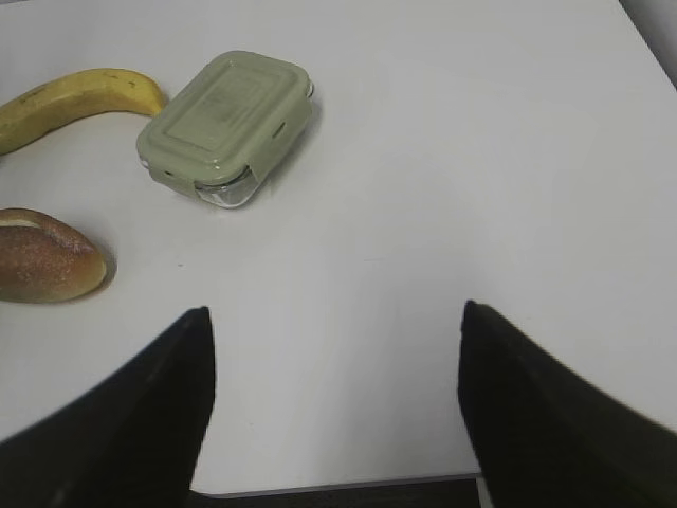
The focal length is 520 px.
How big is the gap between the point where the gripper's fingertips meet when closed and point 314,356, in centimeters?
23.7

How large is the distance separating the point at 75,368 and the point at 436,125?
342 millimetres

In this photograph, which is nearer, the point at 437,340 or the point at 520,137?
the point at 437,340

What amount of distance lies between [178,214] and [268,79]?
135 mm

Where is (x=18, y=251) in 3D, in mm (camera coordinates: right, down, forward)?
(-224, 12, 363)

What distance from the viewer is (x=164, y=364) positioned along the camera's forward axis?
0.091 meters

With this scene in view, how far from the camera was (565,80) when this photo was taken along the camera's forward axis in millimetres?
469

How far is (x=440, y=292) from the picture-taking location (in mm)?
365

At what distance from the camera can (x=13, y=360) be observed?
377 mm

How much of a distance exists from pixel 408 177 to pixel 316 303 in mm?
133

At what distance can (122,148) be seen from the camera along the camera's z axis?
490mm

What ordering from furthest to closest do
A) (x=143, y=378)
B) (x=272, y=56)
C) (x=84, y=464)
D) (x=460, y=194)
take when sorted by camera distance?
(x=272, y=56) → (x=460, y=194) → (x=143, y=378) → (x=84, y=464)

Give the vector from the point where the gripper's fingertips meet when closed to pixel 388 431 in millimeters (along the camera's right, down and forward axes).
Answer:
(30, 94, 196)

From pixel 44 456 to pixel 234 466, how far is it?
0.908 ft

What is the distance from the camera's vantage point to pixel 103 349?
373 mm

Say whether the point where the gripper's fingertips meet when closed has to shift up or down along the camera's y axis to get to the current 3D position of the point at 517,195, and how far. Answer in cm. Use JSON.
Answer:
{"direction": "up", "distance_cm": 5.6}

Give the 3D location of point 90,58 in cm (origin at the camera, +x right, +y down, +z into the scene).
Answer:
(-27.8, -19.5, 58.0)

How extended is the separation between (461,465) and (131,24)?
579 millimetres

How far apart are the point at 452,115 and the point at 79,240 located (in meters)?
0.320

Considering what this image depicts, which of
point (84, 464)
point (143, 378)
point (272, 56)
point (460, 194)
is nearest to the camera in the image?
point (84, 464)

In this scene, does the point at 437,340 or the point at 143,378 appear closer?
the point at 143,378

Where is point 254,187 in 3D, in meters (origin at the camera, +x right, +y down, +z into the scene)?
(-0.069, -0.037, 0.414)

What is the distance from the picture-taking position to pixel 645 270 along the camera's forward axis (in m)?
0.356

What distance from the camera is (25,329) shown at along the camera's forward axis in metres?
0.390

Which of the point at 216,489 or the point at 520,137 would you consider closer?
the point at 216,489

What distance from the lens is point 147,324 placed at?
380 mm

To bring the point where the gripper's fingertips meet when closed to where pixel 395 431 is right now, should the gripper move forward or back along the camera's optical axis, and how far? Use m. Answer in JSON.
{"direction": "forward", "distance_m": 0.196}
